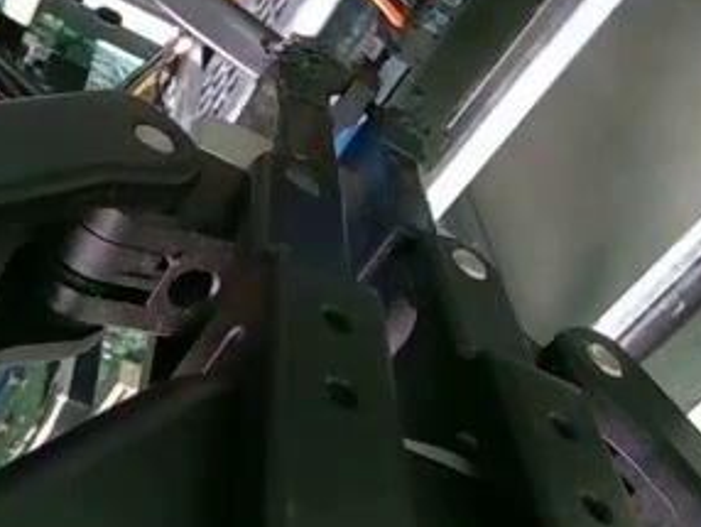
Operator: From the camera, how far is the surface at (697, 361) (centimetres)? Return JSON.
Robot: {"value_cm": 19.2}
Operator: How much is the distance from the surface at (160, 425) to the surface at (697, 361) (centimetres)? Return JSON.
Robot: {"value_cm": 13.9}
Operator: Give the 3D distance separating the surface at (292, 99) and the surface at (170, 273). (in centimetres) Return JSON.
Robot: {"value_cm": 4.1}
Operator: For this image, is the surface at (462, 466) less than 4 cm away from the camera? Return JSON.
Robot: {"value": false}
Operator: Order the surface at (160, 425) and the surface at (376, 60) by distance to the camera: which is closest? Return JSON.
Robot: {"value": "surface at (160, 425)"}
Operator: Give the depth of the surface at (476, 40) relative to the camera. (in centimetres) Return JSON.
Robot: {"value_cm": 16.9}
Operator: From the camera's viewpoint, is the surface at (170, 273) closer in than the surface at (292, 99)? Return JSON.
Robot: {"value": true}
